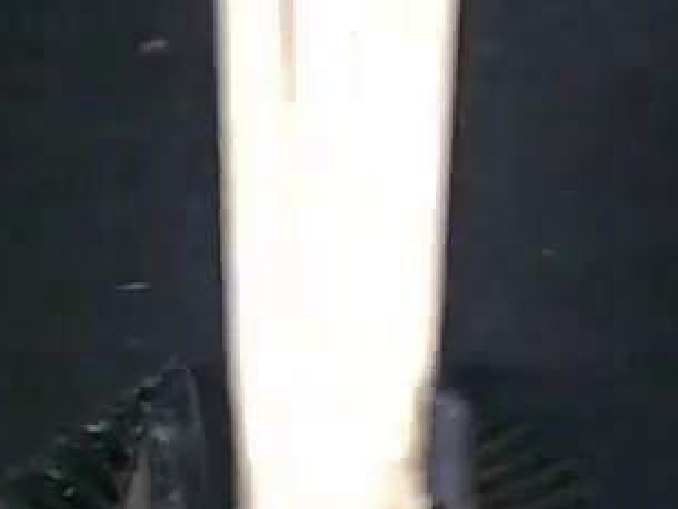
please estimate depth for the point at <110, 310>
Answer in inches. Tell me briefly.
Around 4.6 inches.
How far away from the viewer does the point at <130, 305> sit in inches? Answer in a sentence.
That's 4.6 inches.
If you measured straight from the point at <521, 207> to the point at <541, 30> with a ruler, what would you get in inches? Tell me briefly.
approx 0.8 inches
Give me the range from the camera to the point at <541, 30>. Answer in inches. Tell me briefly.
Roughly 4.5 inches.
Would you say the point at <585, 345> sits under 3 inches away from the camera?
nope
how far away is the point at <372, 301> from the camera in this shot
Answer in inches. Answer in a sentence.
That's 4.6 inches.
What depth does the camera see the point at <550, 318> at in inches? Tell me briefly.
Estimated at 4.9 inches.
